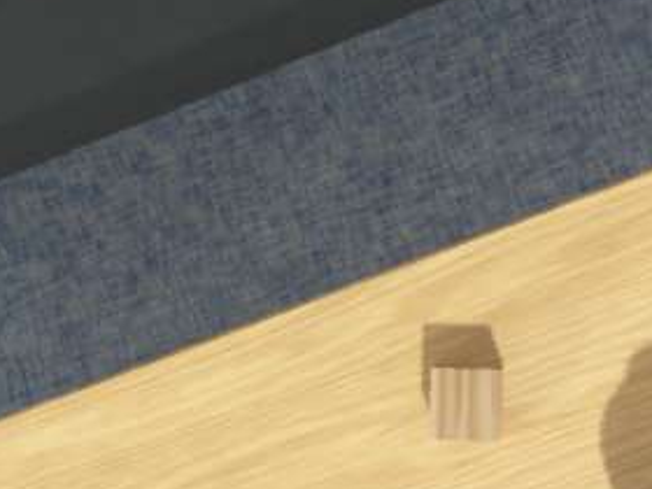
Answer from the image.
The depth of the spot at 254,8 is 96.6 cm.
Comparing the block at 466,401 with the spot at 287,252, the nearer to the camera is the block at 466,401.
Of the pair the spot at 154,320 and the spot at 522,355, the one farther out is the spot at 154,320.
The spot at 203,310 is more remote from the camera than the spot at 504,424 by 74.5 cm.
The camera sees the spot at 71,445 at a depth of 47.0 cm.
